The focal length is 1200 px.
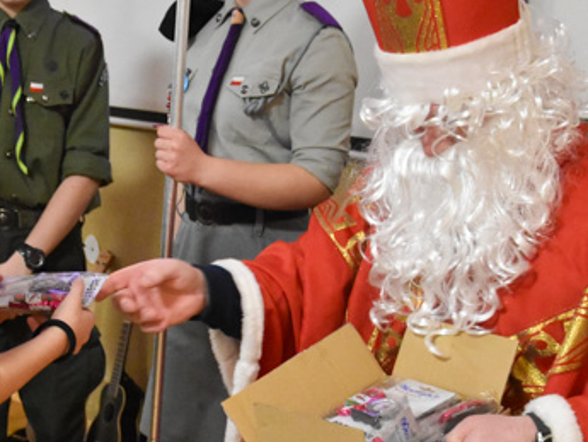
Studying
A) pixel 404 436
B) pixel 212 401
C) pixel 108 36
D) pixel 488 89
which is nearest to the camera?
pixel 404 436

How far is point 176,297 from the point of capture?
1.95m

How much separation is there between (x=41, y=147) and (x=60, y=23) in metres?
0.29

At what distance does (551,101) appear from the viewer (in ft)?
6.25

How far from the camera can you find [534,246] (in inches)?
72.6

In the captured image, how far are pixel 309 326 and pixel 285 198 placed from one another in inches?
16.1

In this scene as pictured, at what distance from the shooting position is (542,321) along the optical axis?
71.8 inches

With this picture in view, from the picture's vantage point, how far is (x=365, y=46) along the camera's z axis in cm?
293

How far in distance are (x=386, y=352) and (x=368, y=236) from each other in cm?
20

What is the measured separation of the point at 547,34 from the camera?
1.99m

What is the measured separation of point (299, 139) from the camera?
2438mm

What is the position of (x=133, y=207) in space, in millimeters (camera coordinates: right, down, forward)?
(-497, -44, 3716)

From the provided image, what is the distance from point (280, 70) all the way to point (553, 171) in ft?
2.47

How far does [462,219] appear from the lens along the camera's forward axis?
73.1 inches

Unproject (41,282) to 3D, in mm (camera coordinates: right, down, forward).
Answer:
(-370, 89, 1736)

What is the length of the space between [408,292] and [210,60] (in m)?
0.89

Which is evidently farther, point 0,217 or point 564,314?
point 0,217

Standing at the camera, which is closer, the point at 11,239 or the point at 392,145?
the point at 392,145

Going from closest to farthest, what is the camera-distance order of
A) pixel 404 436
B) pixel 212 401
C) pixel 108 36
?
pixel 404 436
pixel 212 401
pixel 108 36

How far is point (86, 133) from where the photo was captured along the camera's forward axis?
2.69 metres

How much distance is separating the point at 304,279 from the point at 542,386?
0.46m

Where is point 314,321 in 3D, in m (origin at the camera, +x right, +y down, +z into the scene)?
(0.03, 0.17, 2.06)

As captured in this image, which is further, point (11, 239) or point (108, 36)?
point (108, 36)
